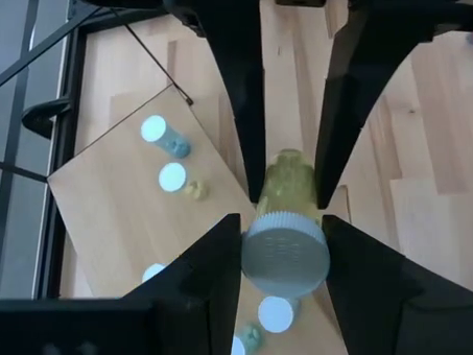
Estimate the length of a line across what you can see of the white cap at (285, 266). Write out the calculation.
Physical size ≈ 2.6 cm
Opposite edges: (285, 212), (285, 297)
Size in the image = 297 − 212 = 85 px
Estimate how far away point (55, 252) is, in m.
0.421
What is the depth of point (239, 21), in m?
0.101
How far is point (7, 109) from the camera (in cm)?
174.6
